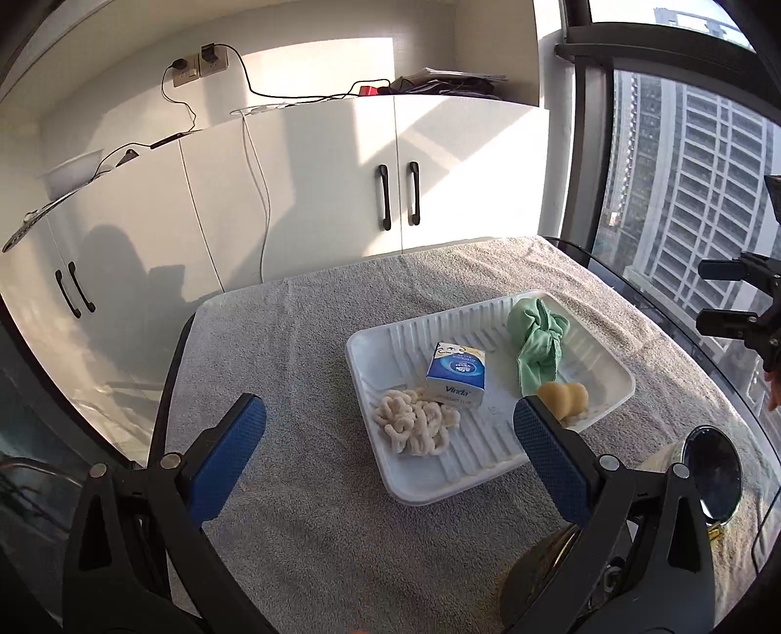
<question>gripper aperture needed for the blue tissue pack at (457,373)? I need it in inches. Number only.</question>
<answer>2.1</answer>
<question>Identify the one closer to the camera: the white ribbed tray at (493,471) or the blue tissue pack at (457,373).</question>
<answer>white ribbed tray</answer>
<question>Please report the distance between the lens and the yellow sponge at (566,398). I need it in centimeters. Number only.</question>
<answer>22.7</answer>
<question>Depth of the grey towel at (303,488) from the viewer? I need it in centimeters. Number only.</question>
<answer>21.7</answer>
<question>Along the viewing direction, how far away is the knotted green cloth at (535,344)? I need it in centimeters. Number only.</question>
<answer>28.2</answer>
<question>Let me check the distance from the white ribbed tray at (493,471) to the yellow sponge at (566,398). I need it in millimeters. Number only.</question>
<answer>98</answer>
